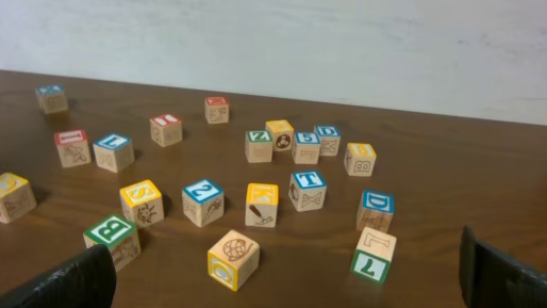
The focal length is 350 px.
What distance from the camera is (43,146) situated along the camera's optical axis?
427mm

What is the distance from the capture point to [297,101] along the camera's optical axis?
60.9 centimetres

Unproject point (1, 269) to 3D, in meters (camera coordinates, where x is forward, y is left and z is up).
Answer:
(0.279, 0.215, -0.091)

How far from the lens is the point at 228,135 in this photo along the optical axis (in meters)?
0.49

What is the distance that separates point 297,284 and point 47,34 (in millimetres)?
580

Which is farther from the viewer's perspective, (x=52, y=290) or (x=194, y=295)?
(x=194, y=295)

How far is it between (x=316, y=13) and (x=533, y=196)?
398 millimetres

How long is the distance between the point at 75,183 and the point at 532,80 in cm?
71.2

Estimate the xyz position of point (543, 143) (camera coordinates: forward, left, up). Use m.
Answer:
(0.559, -0.453, 0.018)

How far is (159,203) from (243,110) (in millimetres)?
268

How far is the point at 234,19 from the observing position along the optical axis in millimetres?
553

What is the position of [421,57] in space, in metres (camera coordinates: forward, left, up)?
(0.568, -0.249, 0.163)

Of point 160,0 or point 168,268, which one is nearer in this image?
point 168,268

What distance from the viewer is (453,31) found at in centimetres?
54.4

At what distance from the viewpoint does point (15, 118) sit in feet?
1.57

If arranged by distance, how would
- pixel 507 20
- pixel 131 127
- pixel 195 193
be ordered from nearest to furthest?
pixel 195 193 → pixel 131 127 → pixel 507 20

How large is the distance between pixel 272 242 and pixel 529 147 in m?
0.47

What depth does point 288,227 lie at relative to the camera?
344mm

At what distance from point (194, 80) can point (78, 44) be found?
7.84 inches

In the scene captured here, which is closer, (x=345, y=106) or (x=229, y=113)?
(x=229, y=113)

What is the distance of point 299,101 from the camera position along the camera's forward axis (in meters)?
0.61

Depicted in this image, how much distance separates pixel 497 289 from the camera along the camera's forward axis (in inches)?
3.16

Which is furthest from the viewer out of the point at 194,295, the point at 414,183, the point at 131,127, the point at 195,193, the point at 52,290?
the point at 131,127
